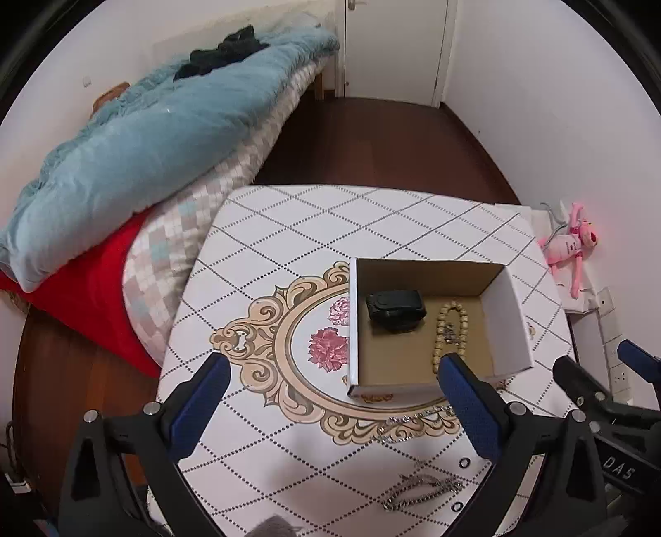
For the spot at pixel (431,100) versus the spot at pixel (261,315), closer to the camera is the spot at pixel (261,315).
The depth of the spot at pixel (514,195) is 100 cm.
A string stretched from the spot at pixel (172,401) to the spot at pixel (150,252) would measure 32 cm.
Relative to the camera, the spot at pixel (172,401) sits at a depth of 7 cm.
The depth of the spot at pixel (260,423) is 22 cm.
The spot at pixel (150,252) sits 30 cm from the camera.
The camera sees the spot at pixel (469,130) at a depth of 137 cm.
